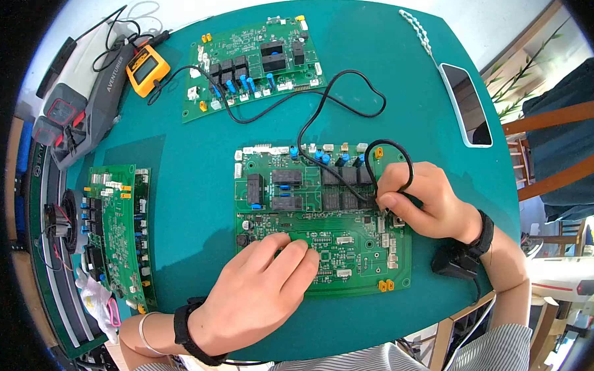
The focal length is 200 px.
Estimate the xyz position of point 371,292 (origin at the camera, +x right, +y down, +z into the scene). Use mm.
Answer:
(84, 125, 201)

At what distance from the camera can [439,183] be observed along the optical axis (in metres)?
0.144

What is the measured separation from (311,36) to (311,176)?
0.750 feet

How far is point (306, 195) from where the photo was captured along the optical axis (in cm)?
21.3

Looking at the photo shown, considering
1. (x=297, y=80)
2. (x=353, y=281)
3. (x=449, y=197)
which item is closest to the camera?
(x=449, y=197)

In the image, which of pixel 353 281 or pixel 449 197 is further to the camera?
pixel 353 281

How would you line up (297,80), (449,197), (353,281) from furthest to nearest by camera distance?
(297,80) → (353,281) → (449,197)

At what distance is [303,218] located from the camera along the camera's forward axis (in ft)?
0.713

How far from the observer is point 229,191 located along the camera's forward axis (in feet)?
0.743

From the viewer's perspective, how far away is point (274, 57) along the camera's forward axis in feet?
0.701

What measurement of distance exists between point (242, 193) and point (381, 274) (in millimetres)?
182

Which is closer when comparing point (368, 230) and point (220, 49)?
point (368, 230)

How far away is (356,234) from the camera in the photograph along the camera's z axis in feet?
0.692

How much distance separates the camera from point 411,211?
0.513ft

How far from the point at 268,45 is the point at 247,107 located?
0.297 feet

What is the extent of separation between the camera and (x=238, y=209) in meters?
0.215

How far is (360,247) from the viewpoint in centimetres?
20.8

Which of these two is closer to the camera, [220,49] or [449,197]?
[449,197]

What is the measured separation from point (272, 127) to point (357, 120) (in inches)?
4.12

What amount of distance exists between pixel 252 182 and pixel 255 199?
17 millimetres

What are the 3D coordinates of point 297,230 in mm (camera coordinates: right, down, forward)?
(1, 49, 215)

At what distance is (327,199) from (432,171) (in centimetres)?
10.7

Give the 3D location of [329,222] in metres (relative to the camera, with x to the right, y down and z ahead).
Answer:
(0.034, 0.040, 0.215)
